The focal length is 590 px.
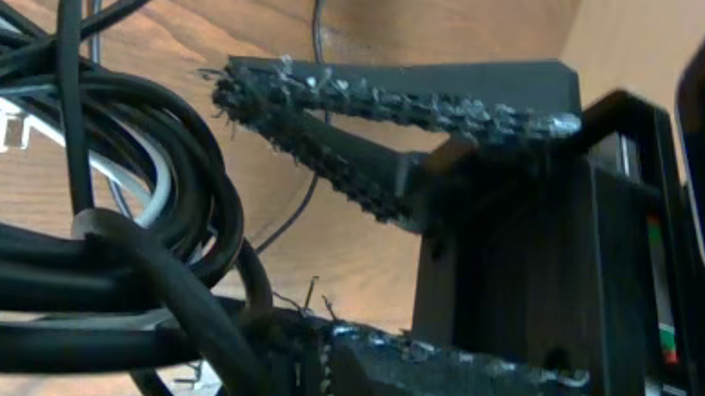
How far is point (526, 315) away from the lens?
132 mm

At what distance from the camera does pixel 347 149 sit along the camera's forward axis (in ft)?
0.489

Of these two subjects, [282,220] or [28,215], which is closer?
[28,215]

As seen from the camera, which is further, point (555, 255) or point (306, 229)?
point (306, 229)

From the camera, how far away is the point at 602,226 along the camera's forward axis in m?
0.122

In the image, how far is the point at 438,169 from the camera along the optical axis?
148 mm

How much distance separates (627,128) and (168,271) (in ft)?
0.358

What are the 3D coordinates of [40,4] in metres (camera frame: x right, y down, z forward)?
(-0.150, -0.093, 0.267)

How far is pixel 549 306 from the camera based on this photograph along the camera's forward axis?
126 mm

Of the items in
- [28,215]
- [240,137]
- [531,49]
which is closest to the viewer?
[28,215]

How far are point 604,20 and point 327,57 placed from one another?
1.837 feet

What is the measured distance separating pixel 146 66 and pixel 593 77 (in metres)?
0.701

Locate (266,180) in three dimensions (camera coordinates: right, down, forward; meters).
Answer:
(-0.067, -0.013, 0.448)

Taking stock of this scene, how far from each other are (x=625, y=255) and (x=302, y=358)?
0.231 ft

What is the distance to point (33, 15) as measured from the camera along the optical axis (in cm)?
26.5

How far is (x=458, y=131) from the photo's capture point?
0.424ft

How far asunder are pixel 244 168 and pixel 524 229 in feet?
1.009

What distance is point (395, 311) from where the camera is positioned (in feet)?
2.376

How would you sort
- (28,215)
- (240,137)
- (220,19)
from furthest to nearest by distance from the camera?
(240,137), (220,19), (28,215)

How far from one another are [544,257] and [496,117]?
0.032m

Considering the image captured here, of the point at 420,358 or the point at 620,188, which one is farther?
the point at 620,188

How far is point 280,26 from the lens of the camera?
0.401 meters

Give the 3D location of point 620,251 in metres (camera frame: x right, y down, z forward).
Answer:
(0.052, 0.010, 0.121)
